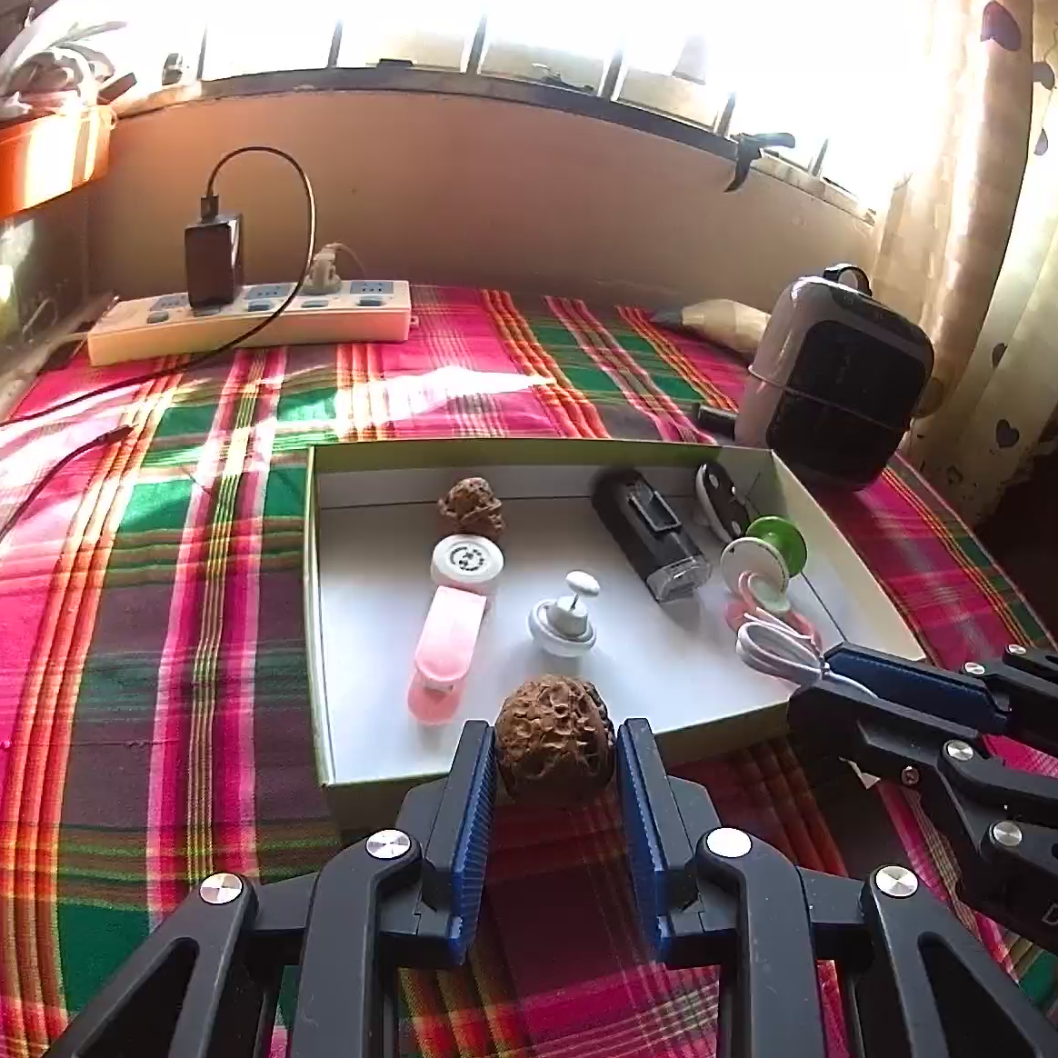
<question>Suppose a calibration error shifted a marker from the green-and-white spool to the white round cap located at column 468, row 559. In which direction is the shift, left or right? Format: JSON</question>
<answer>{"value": "left"}</answer>
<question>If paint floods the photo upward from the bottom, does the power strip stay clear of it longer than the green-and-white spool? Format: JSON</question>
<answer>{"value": "yes"}</answer>
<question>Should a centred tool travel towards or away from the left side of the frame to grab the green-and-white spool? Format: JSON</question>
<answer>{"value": "away from"}</answer>
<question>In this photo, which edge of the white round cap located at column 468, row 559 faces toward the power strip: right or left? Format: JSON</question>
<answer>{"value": "left"}</answer>
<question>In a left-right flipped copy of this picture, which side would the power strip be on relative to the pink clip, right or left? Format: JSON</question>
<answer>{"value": "right"}</answer>
